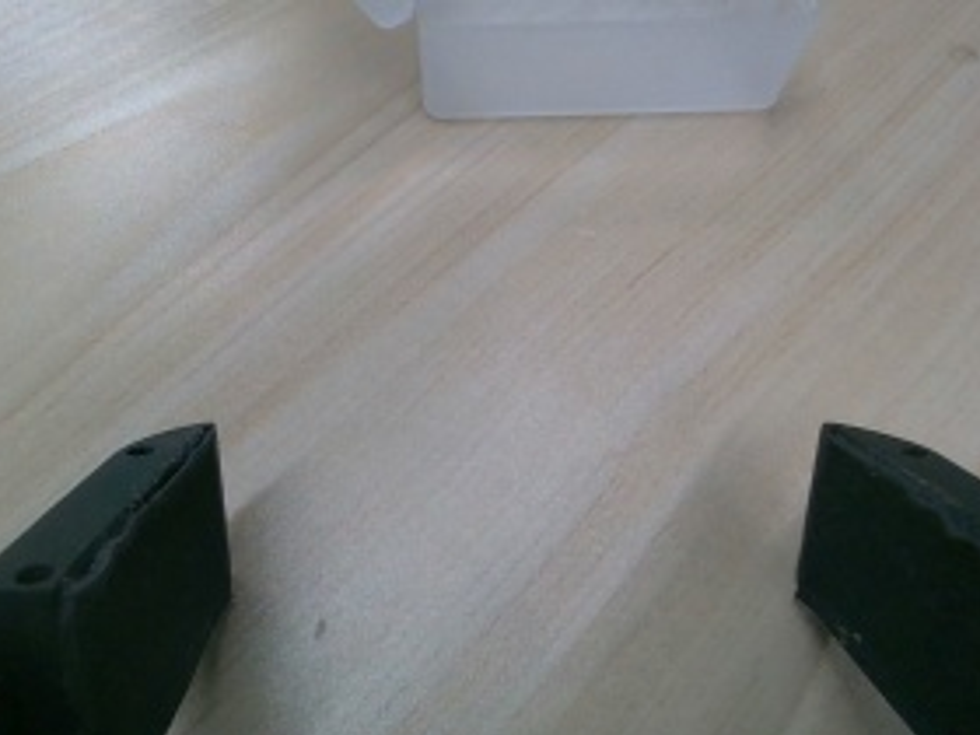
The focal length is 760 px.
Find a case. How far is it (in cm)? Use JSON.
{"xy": [610, 54], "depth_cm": 13.8}
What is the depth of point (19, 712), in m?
0.061
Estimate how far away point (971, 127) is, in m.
0.149
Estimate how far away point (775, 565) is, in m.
0.105
